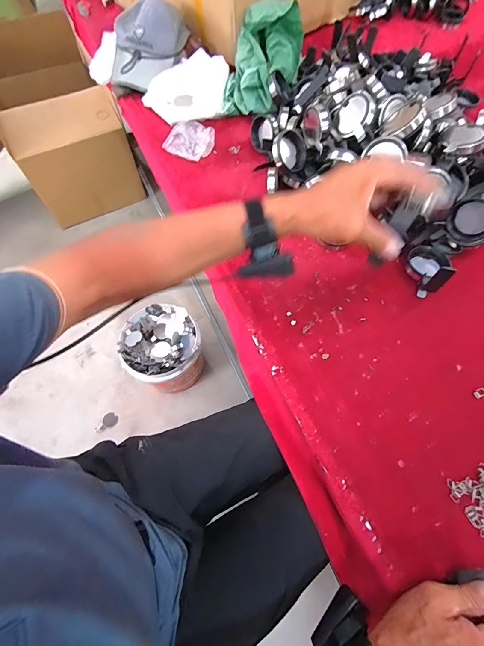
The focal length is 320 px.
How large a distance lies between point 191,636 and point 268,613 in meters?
0.10

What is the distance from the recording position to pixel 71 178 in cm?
129.3

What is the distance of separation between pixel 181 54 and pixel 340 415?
929 mm

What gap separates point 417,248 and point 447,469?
346 millimetres

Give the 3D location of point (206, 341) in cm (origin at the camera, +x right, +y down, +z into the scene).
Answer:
(-13.9, 7.2, 127.2)

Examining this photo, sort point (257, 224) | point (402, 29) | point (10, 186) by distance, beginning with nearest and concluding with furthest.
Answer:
point (257, 224) < point (402, 29) < point (10, 186)

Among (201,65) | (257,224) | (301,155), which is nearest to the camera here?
(257,224)

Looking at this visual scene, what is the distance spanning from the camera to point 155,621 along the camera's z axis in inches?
15.25

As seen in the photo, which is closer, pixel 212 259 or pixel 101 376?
pixel 212 259

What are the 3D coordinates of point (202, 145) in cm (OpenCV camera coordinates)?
(-8.4, -37.4, 68.0)

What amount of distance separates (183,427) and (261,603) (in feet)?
0.87

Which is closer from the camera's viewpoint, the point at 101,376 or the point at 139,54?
the point at 139,54

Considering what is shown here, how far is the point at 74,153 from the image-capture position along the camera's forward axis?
48.27 inches

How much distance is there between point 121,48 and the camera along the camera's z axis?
783 mm

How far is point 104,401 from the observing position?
1132 mm

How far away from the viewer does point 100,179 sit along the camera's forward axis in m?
1.34

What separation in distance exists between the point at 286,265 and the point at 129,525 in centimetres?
36.4

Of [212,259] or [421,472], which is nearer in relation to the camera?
[212,259]

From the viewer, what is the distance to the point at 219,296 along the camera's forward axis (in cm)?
53.2

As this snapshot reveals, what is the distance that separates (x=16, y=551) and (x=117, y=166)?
1404mm

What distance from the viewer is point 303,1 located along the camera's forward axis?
0.84m

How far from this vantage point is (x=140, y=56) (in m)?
0.77

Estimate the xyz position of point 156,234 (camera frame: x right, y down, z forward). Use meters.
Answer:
(-0.086, -0.089, 0.324)
